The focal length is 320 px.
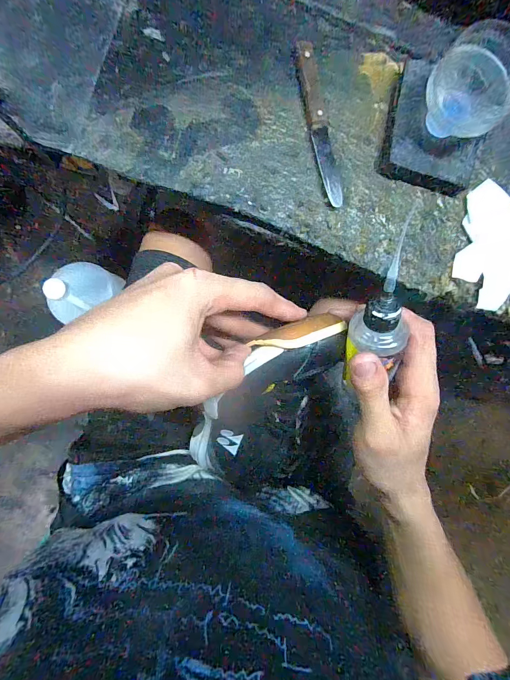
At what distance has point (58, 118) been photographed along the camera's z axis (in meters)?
0.304

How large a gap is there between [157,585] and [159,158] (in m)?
0.373

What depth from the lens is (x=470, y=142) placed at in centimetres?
32.1

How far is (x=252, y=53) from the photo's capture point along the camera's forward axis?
0.319 meters

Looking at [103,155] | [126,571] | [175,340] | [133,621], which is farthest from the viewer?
[103,155]

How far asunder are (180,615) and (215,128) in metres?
0.414

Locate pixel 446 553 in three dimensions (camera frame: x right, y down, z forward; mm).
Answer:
(162, 181, 268)

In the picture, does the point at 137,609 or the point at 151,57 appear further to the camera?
the point at 151,57

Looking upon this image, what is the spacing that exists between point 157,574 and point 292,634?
0.111 metres

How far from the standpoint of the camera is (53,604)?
214mm

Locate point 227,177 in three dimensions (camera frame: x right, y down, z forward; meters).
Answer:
(-0.027, -0.164, 0.318)

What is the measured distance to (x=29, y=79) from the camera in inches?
11.75

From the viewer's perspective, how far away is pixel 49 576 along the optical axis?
23.3 centimetres

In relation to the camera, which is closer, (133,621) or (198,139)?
(133,621)

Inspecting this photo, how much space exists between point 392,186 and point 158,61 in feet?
0.882

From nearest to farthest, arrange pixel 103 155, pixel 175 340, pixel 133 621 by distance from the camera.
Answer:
pixel 175 340 < pixel 133 621 < pixel 103 155

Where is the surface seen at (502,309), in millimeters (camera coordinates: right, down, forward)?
(275, -34, 351)

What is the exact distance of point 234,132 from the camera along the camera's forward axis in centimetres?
31.9

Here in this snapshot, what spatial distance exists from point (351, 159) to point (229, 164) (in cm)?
13.0

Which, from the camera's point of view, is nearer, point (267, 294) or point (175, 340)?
point (175, 340)

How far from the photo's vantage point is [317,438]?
1.293 feet

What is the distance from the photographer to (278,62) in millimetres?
322

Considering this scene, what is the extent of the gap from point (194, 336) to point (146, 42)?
1.087 feet
